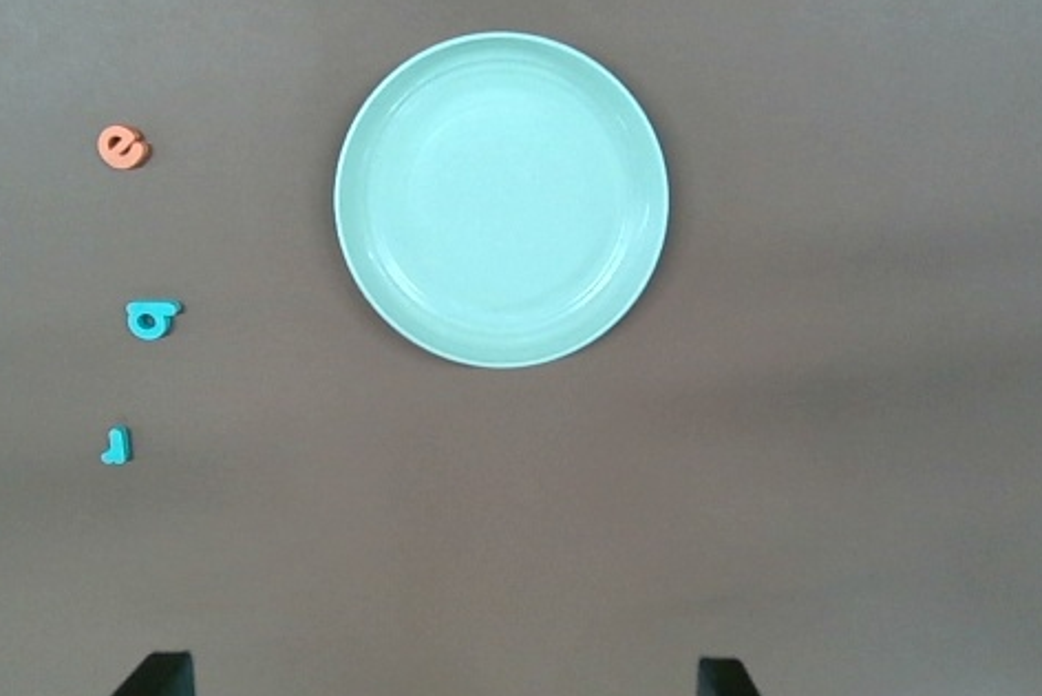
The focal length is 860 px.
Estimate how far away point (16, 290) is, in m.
0.550
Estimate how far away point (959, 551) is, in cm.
61.0
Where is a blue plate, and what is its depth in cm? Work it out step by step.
Position in the image: (502, 175)
Edge pixels: (336, 199), (667, 199)
Span in the image = 667 - 336 = 331 px
Actual span ≈ 19.8 cm
Depth = focal length × actual span / span in the image = 860 × 19.8 / 331 = 51.4 cm
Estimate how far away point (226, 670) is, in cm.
64.0
